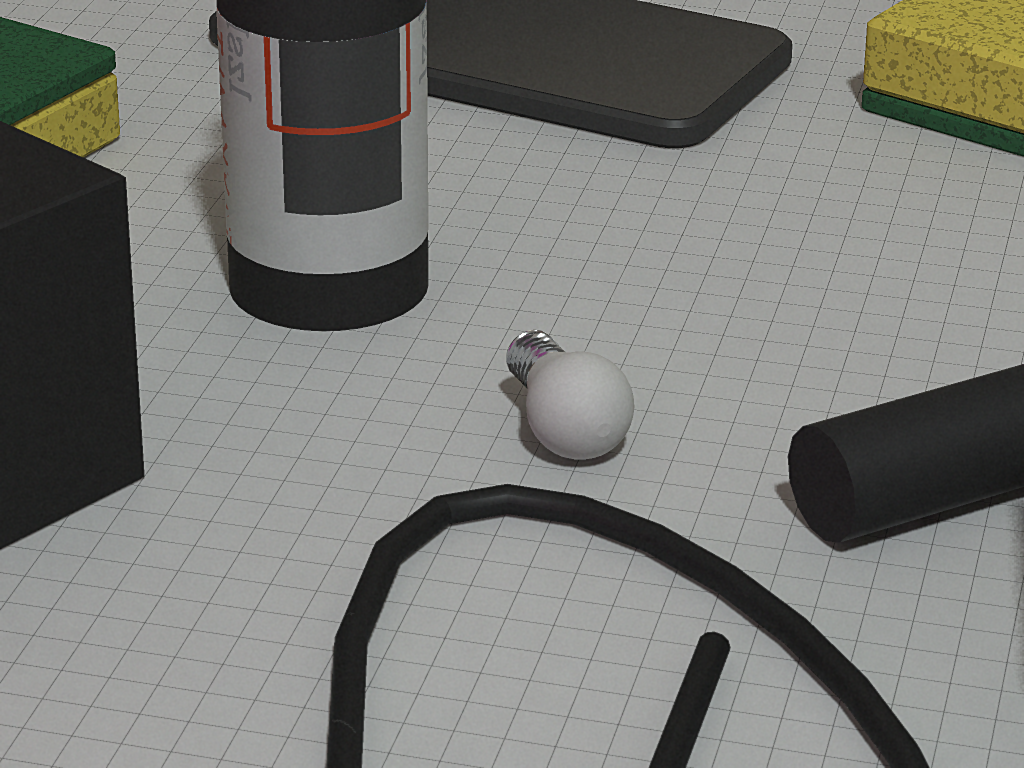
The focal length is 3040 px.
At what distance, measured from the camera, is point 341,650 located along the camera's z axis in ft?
1.906

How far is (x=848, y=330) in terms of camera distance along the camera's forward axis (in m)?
0.708

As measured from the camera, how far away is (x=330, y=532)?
2.065 ft

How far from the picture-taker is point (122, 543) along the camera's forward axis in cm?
62.5

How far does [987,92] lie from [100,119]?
0.231 metres

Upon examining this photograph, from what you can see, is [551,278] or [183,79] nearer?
[551,278]

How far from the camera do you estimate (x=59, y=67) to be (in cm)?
77.5

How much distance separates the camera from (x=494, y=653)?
591 millimetres

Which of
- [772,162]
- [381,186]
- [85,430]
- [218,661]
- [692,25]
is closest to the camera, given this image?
[218,661]

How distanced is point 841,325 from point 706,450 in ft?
0.222

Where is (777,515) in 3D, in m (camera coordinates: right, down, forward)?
(0.056, 0.028, 0.636)

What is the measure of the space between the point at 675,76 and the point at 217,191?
0.431 ft

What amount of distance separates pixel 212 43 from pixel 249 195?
0.555 feet

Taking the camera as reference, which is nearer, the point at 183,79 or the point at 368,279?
the point at 368,279

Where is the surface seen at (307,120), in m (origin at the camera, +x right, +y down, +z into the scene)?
(-0.046, -0.059, 0.680)

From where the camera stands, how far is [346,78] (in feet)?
2.218

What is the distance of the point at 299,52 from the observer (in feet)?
2.205
